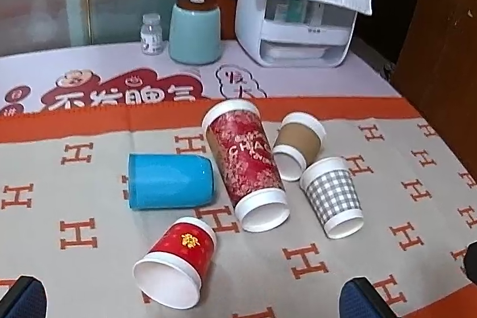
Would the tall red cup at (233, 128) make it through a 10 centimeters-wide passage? Yes.
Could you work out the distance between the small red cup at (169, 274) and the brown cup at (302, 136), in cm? Around 27.9 centimeters.
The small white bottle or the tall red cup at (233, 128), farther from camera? The small white bottle.
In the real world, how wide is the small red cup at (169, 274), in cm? Around 6.0 centimeters.
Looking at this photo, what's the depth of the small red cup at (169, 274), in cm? Around 34.4 centimeters.
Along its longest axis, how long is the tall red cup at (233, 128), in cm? Around 18.8 centimeters.
